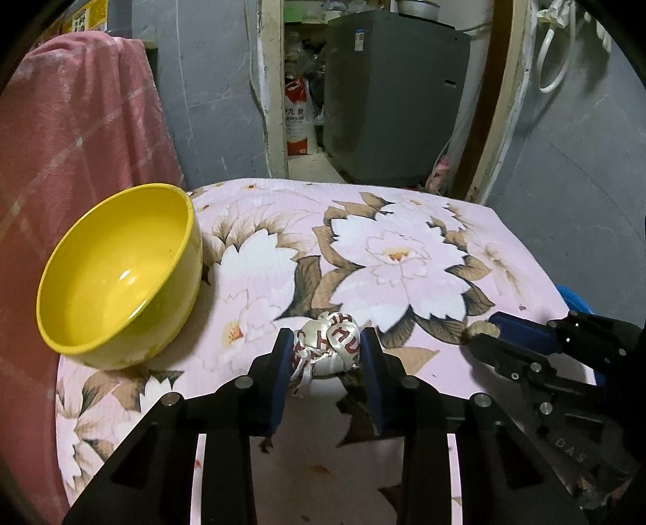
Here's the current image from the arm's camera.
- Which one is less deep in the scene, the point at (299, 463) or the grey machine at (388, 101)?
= point at (299, 463)
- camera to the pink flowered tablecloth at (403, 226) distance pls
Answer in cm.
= 18.0
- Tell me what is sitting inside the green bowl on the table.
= The bowl on the table is yellow rather than green, and nothing can be seen inside it.
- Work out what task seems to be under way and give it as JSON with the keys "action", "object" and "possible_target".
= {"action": "grasping or releasing", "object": "white and brown knotted bundle", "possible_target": "yellow bowl"}
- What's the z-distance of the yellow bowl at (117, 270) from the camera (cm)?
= 15.3
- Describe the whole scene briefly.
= A black gripper with blue-lined fingertips is positioned around a white and brown knotted bundle on a table covered with a pink floral cloth. A yellow bowl sits to the left beside a reddish-pink checked cloth, and part of another black and blue gripper shows on the right. Behind the table are grey walls and an opening with a big dark grey boxy object and a red and white bag.
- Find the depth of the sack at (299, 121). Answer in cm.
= 121.2
